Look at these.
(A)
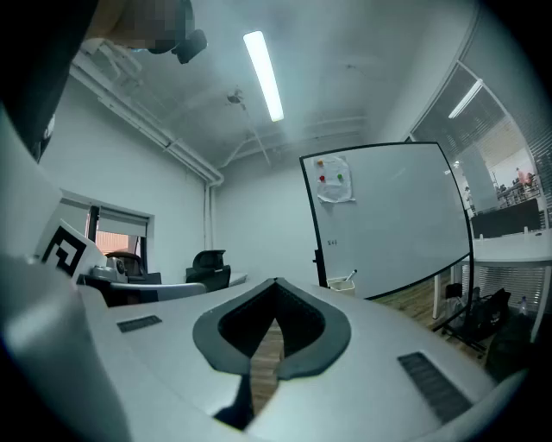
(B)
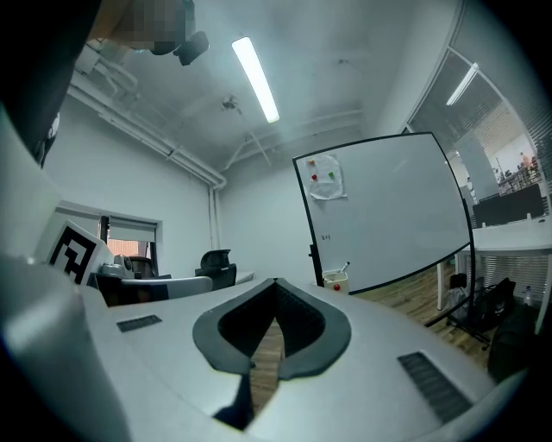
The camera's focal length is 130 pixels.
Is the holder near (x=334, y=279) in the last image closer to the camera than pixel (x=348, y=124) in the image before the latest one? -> Yes.
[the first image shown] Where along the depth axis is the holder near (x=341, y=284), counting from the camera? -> 0.56 meters.
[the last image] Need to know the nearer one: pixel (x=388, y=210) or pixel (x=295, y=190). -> Pixel (x=388, y=210).
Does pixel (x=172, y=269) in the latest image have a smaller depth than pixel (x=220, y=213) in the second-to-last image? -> Yes.
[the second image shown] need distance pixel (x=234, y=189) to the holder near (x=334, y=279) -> 2.83 meters.
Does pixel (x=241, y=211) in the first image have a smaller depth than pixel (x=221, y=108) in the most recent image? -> No.
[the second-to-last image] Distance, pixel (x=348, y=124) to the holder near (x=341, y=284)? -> 3.25 meters.
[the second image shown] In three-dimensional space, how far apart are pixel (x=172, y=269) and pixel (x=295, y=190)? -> 2.59 meters.
